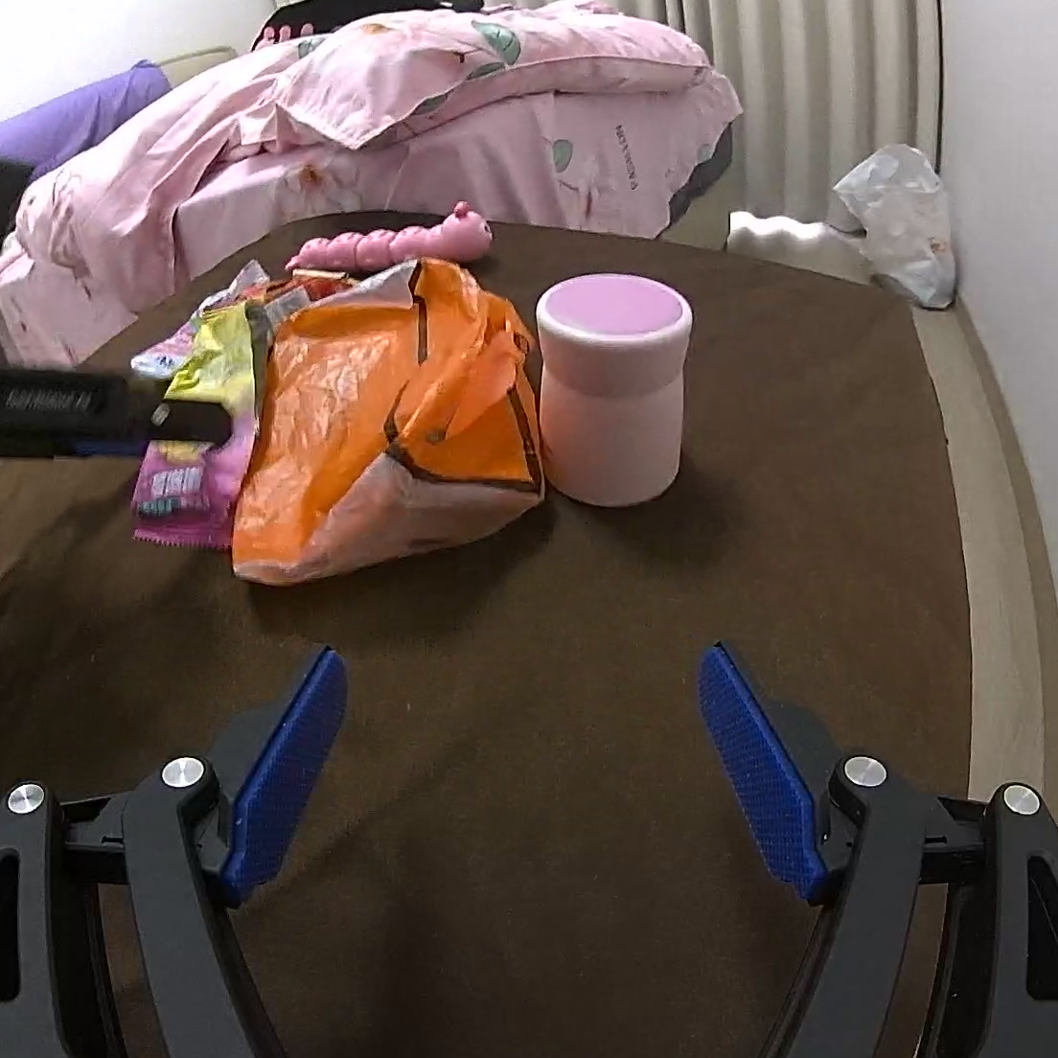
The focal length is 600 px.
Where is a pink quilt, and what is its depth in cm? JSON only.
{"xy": [426, 98], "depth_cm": 38.0}
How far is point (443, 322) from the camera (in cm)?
23.4
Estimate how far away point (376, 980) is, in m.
0.102
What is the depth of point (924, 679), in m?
0.142
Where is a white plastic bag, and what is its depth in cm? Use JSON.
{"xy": [901, 227], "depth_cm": 121.2}
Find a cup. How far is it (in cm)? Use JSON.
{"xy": [613, 395], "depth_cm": 17.7}
